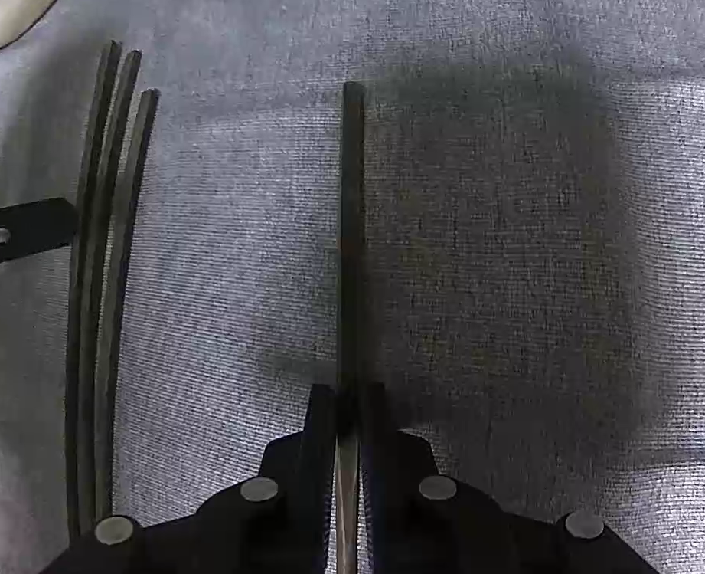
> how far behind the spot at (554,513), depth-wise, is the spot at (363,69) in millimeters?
41
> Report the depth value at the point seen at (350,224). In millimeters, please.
150
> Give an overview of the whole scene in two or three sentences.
A black two-fingered gripper at the bottom of the view grips a slender, dark stick that points away from the camera. Three more thin sticks lie side by side on the left, near a flat black piece that comes in from the left edge. Everything is seen against a grey, textured cloth with shadows across it.
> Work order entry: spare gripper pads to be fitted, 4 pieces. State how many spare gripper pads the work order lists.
The work order lists 4 pieces.
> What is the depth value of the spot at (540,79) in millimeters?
139
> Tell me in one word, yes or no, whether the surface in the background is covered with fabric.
Yes
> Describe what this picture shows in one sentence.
A dark gripper holds a long, thin stick above a grey woven cloth, with three similar sticks lying to the left.
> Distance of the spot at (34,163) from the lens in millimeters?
217
